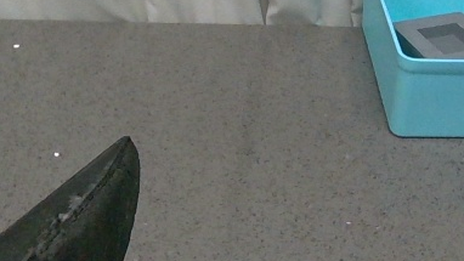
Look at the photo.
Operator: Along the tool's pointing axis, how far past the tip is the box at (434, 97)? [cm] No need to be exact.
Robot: 29
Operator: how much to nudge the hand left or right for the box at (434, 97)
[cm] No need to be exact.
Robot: 12 right
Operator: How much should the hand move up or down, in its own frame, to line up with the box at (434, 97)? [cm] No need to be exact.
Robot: 19 down
